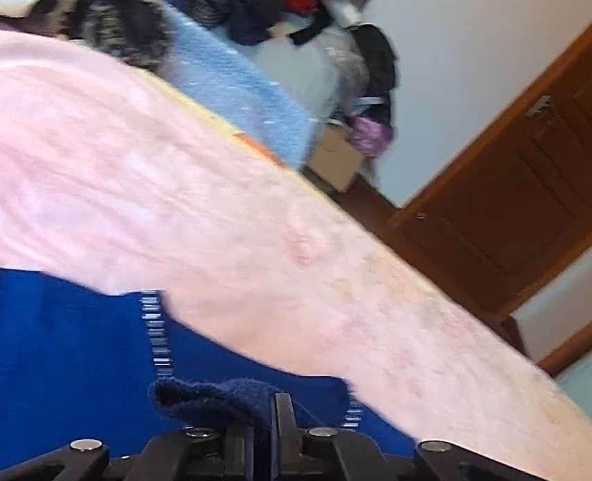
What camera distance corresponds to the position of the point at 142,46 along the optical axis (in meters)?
0.590

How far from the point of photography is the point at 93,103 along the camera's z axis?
1.487 ft

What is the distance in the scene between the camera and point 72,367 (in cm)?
26.4

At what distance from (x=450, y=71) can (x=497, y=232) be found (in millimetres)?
808

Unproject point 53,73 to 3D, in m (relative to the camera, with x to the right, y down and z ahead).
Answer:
(-0.226, -0.163, 0.438)

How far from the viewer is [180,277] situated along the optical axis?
0.389 metres

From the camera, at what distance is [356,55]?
173.8cm

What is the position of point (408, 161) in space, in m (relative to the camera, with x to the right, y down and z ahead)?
(0.517, -0.364, 2.337)

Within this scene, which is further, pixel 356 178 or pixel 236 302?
pixel 356 178

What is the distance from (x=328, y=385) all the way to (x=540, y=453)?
1.359 ft

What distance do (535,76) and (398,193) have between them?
0.858 m

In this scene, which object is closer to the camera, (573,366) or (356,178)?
(573,366)

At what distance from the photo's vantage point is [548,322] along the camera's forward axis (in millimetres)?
2442

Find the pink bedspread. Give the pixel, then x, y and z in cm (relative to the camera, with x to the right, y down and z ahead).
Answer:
(57, 153), at (-19.1, -7.3, 38.6)

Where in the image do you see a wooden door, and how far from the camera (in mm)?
(579, 153), 2161 mm

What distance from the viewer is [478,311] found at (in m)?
2.532

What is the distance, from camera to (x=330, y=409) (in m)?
0.396

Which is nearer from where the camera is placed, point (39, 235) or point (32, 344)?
point (32, 344)

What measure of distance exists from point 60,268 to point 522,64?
222.9 centimetres
